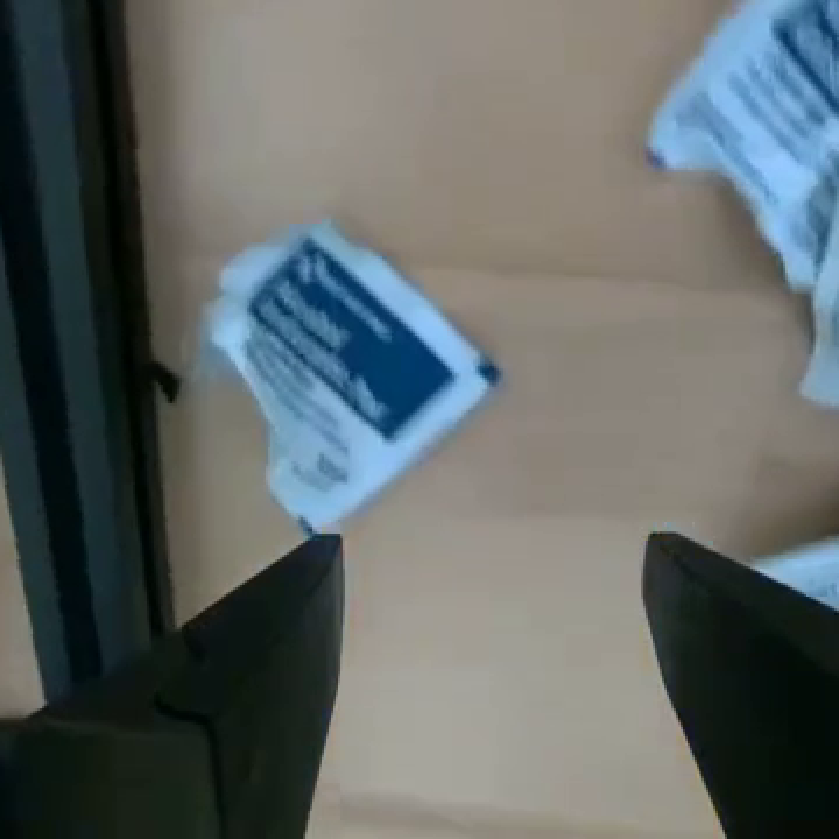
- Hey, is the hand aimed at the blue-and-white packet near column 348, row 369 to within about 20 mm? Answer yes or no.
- No
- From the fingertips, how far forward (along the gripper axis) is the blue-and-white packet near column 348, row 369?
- 1.2 in
